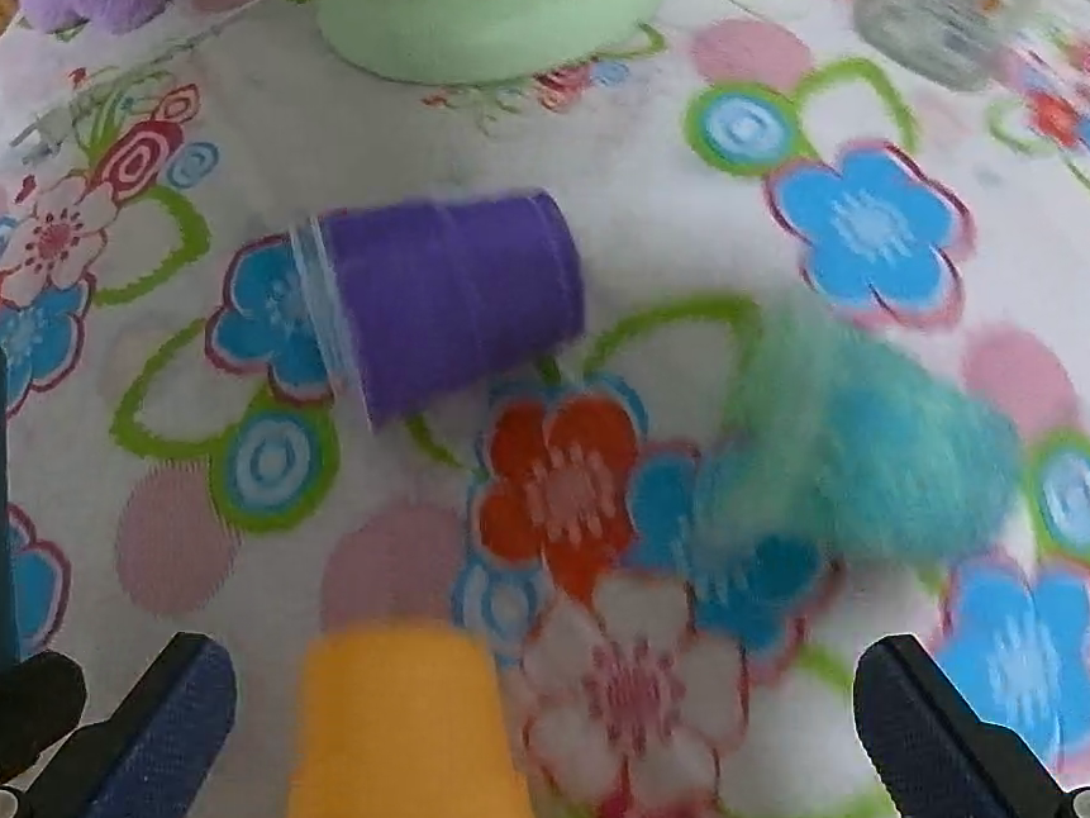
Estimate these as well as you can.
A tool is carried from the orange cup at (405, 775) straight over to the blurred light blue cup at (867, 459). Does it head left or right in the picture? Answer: right
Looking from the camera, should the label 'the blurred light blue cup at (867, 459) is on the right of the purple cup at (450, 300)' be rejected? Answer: no
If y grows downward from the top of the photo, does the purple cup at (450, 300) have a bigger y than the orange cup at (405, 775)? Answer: no
